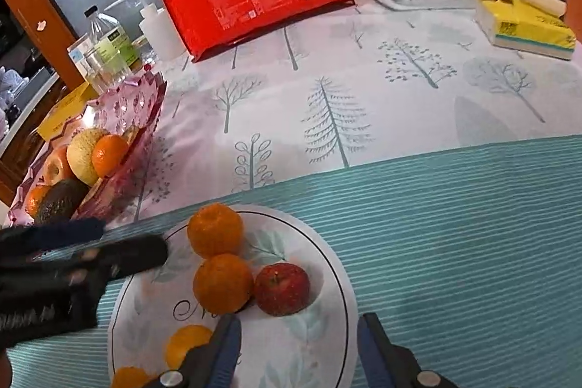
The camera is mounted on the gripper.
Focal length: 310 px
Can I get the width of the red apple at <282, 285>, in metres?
About 0.033 m, judging by the image.
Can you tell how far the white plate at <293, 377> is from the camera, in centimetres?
Roughly 17.2 cm from the viewpoint.
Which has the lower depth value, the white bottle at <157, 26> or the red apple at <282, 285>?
The red apple is in front.
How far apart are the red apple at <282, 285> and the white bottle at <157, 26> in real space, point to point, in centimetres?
Estimated: 56.5 cm.
